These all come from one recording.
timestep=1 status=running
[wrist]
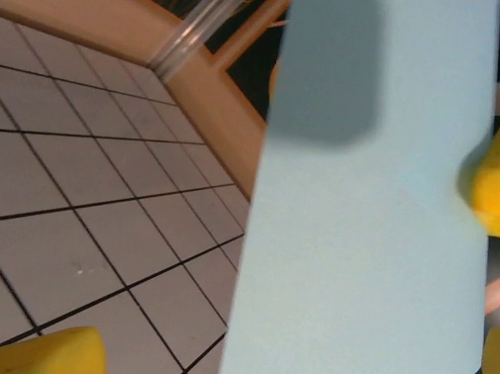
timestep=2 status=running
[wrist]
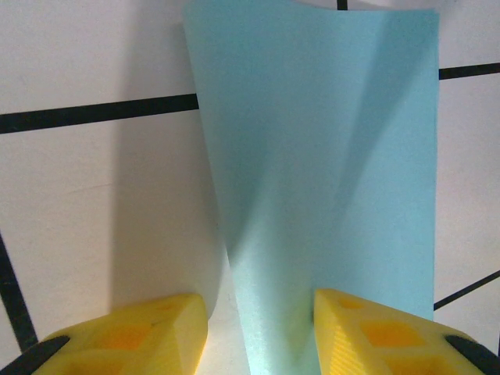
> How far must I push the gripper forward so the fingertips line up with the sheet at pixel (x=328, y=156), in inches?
1.0
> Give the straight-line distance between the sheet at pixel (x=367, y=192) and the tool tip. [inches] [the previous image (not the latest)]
2.5
